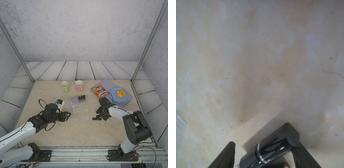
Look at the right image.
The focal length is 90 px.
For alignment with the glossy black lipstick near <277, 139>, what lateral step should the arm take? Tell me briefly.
Something like 12 millimeters right.

